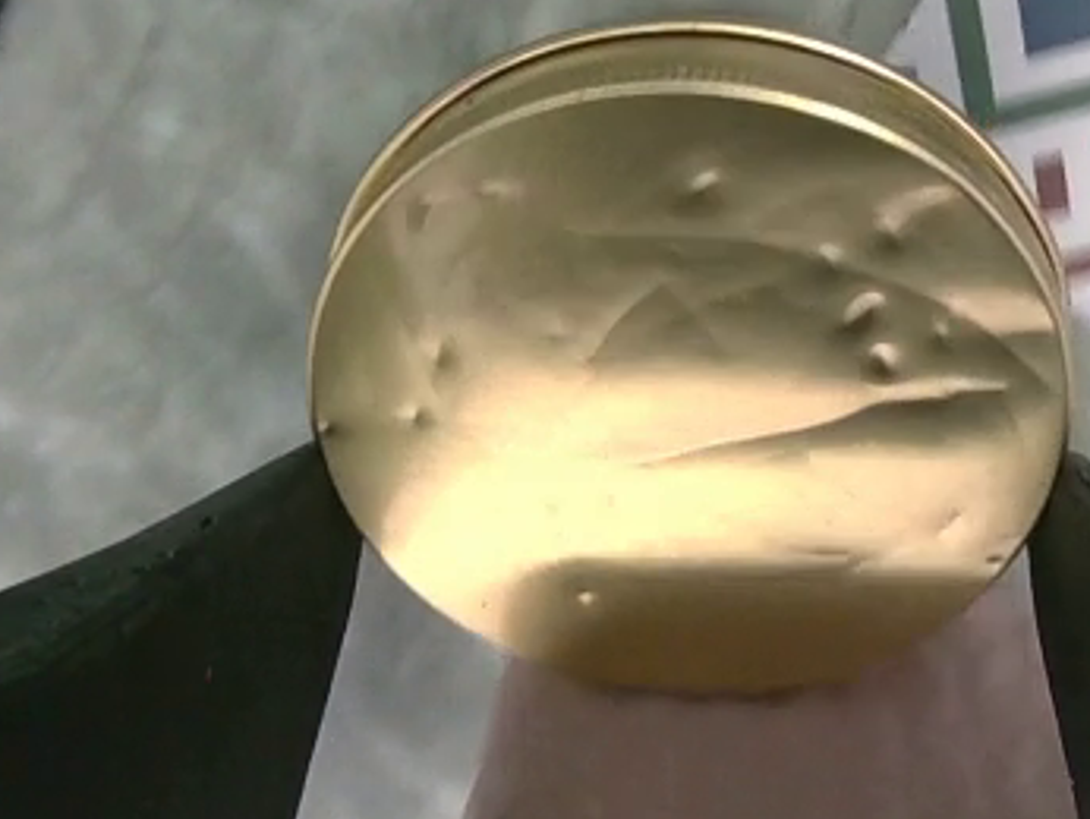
I'm about to grab the gold lid at pixel column 691, row 329. How wide is it?
77 mm wide.

How far off is the gold lid at pixel column 691, row 329 from whoever took this picture?
It's 123 mm away.

